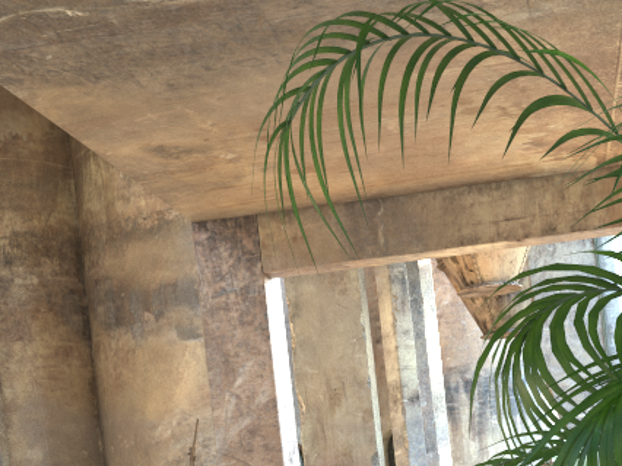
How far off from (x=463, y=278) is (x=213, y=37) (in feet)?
28.9

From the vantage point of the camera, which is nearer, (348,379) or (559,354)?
(559,354)

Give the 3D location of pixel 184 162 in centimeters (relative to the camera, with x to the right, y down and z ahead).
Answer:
(-94, -50, 1023)

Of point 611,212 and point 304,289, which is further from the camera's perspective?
point 304,289

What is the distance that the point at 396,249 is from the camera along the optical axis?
1174 centimetres

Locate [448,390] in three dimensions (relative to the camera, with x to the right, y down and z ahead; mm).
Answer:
(2649, 2977, 24791)

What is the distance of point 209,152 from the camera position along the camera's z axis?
32.9ft

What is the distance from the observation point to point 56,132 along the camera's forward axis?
2889 cm

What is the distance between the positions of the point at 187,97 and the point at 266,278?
3.51 m

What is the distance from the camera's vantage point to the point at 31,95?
27.9ft

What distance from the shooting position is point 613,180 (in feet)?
37.7

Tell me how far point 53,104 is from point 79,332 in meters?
19.8

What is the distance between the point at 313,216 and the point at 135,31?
14.8ft

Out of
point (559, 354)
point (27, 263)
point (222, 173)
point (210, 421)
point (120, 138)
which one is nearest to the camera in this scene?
point (559, 354)

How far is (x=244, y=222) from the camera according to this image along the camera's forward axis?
39.6 ft

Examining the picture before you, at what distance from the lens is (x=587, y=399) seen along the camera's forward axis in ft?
6.05

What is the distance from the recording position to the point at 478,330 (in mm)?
24868

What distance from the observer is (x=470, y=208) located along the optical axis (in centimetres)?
1168

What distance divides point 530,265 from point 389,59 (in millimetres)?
16101

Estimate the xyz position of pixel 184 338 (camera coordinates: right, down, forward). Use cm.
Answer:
(-250, 207, 2595)

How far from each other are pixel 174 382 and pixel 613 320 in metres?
8.73

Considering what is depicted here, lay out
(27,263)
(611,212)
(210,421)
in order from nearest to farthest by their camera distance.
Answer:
(611,212)
(210,421)
(27,263)

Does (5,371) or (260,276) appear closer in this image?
(260,276)
